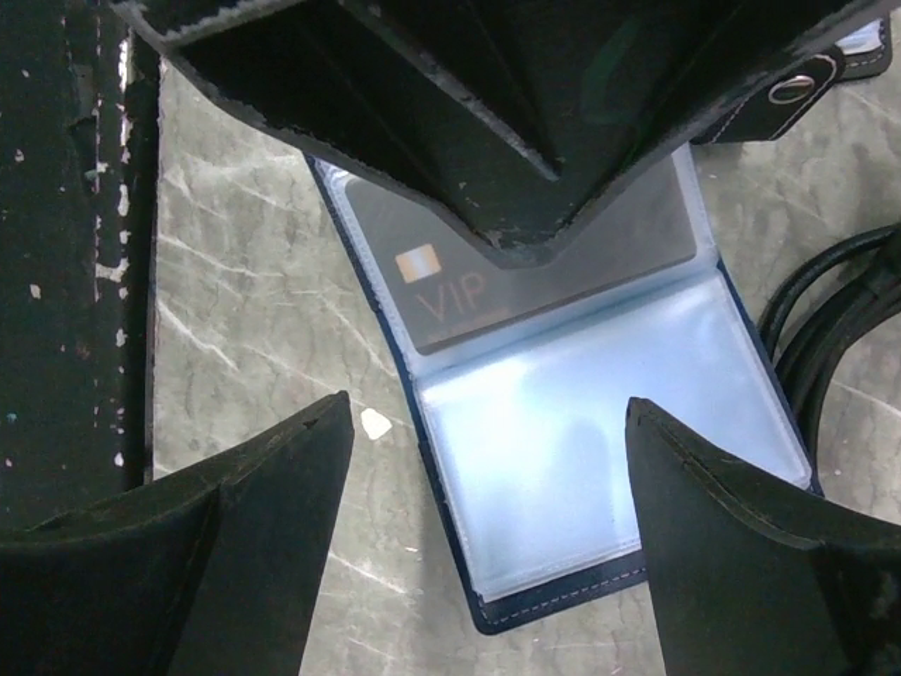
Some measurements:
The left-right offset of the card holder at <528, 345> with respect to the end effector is 0.01 metres to the right.
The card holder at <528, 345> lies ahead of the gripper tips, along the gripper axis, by 0.03 metres.
